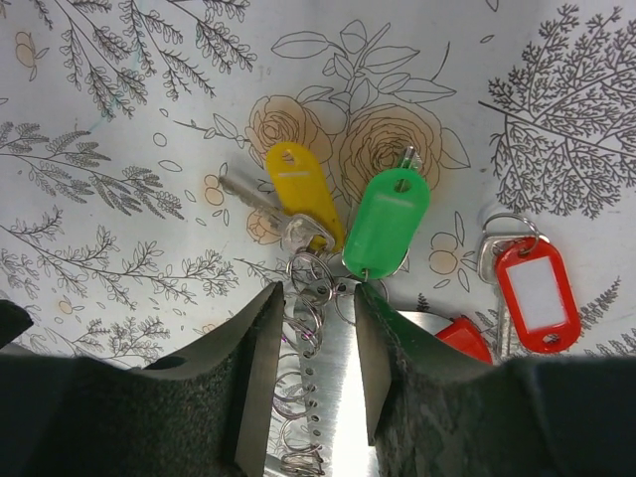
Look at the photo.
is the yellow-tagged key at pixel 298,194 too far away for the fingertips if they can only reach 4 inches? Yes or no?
no
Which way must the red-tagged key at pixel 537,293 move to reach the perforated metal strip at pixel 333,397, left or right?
left
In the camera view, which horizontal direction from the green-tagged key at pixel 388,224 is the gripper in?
left
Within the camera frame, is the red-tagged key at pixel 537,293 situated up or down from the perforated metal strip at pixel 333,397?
up
